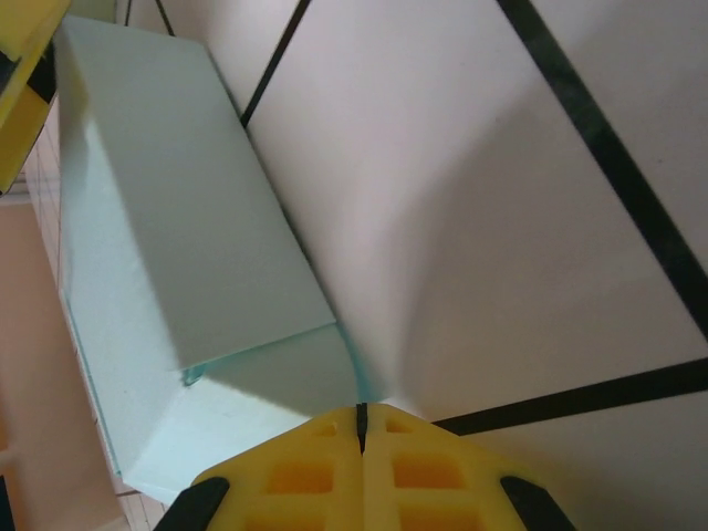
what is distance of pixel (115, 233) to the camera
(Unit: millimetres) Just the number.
104
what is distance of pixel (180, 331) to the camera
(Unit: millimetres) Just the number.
89
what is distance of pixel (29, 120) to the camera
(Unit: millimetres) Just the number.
172
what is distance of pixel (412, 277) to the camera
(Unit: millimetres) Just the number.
92
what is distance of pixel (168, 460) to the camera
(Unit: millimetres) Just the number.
137
